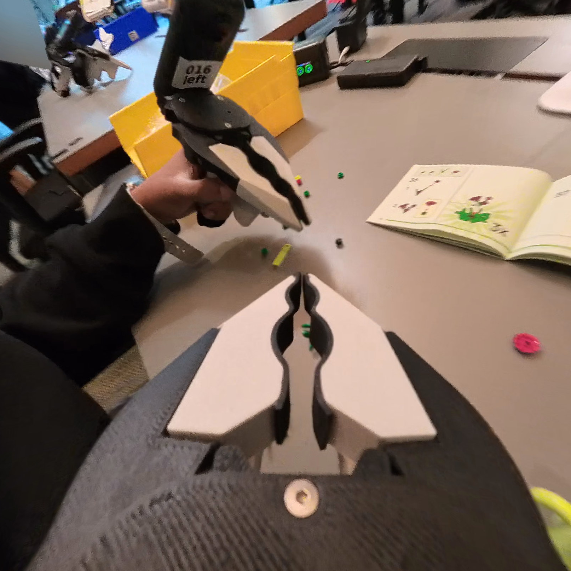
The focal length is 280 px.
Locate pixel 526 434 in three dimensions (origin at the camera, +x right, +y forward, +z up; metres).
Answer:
(0.146, 0.158, -0.091)

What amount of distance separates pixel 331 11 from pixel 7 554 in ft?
15.807

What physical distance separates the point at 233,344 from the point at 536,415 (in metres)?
0.196

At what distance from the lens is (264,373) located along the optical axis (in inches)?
3.08

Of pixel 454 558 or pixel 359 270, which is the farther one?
pixel 359 270

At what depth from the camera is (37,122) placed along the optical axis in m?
1.167

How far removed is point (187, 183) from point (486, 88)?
1.375ft

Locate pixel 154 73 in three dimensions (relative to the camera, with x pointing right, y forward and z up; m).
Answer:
(-0.380, 0.900, 0.617)

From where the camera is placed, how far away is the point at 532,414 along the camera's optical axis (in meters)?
0.163

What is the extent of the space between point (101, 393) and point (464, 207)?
0.545 metres

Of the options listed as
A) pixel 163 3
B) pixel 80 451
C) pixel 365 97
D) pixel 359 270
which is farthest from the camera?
pixel 163 3

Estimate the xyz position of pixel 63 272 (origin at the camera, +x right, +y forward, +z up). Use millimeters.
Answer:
(-223, 305, 12)

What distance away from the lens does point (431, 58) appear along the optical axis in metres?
0.496

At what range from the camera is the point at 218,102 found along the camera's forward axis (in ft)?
0.923

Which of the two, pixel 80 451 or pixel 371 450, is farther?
pixel 80 451

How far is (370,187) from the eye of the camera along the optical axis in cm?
34.7

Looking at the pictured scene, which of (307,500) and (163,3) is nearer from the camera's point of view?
(307,500)

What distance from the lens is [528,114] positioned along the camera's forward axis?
0.327 m

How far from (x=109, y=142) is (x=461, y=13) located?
3.006 metres

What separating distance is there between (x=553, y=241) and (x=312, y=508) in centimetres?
26.3

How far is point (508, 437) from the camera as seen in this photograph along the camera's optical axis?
0.160m

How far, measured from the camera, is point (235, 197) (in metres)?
0.271

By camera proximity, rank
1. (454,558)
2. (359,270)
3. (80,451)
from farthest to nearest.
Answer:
(359,270), (80,451), (454,558)
